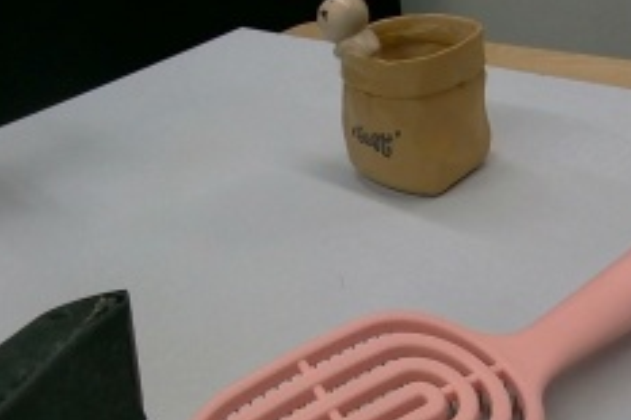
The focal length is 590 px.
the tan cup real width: 2.9 inches
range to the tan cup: 11.7 inches
